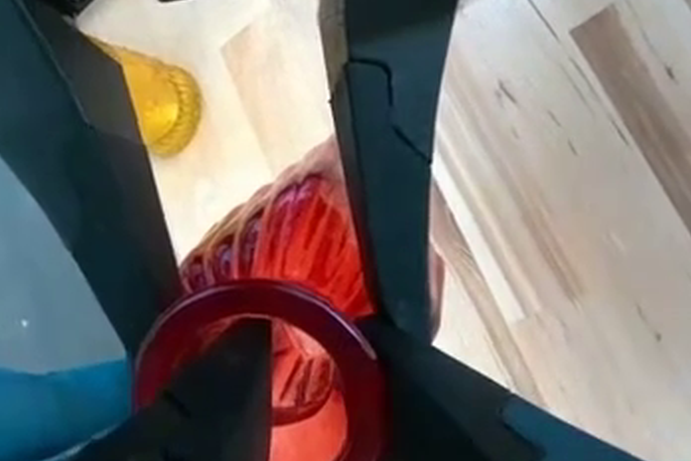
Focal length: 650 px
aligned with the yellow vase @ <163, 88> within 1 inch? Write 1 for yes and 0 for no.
0

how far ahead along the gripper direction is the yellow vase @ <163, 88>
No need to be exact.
About 32 centimetres.

